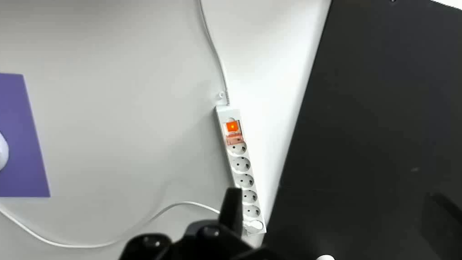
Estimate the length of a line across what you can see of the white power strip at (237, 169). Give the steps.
Real size ≈ 4.7 cm
Edge pixels: (230, 171), (252, 166)
Apparent size = √((252 − 230)² + (171 − 166)²) = 23 px
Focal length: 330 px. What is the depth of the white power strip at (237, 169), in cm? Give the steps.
Depth = focal length × real size ÷ apparent size = 330 × 4.7 ÷ 23 = 67.4 cm
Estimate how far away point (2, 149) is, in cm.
64.2
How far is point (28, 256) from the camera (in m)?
0.771
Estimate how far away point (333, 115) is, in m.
0.734
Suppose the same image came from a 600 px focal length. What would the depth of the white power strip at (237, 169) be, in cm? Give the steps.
Depth = focal length × real size ÷ apparent size = 600 × 4.7 ÷ 23 = 122.6 cm
